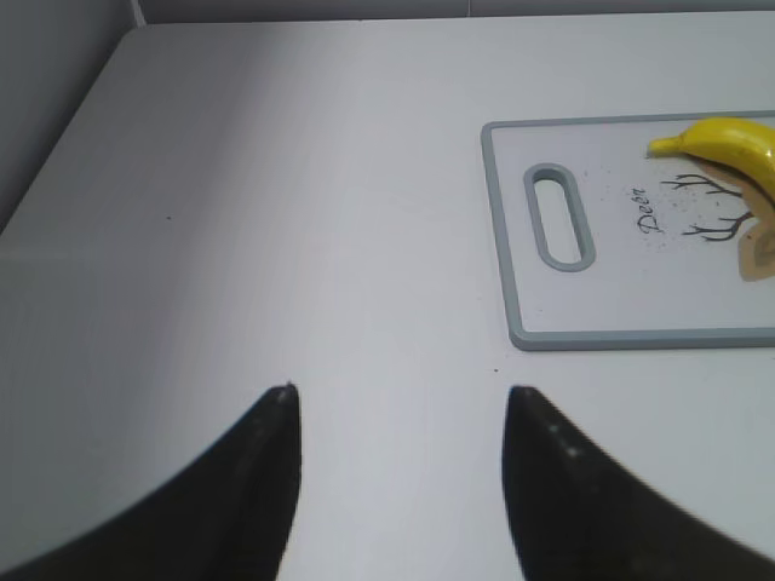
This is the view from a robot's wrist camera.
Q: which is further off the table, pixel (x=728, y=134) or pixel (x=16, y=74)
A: pixel (x=16, y=74)
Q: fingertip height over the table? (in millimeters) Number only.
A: 224
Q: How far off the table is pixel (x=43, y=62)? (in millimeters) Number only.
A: 52
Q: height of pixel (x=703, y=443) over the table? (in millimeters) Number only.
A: 0
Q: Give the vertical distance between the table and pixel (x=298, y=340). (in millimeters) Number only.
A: 0
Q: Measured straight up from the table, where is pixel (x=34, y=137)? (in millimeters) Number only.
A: 15
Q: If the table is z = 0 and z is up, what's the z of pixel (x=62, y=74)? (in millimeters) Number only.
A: 29
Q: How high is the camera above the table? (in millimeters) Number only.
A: 338
